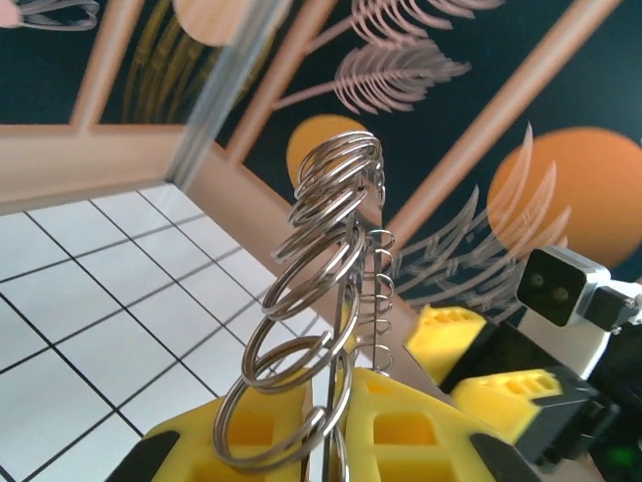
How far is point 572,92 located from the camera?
0.57 metres

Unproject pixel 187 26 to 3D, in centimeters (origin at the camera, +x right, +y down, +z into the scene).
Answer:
(-20.3, -33.3, 60.5)

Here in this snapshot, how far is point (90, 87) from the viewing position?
54.0cm

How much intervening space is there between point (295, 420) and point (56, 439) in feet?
1.35

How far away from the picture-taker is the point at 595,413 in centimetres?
22.8

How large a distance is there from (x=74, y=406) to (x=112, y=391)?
4.0cm

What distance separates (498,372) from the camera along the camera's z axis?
26.8 centimetres

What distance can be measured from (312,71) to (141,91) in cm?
28.9

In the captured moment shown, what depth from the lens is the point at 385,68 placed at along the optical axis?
26.01 inches

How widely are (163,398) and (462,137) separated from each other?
1.889 feet

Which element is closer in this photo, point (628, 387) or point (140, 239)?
point (628, 387)

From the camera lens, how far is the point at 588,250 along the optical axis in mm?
620

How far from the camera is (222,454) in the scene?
60mm

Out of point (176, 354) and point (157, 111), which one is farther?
point (157, 111)

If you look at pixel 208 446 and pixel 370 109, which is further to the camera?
pixel 370 109

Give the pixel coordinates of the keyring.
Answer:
[331,231]

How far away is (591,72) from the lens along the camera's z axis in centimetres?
55.9

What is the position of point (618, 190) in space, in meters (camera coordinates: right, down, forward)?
(0.446, -0.079, 0.584)
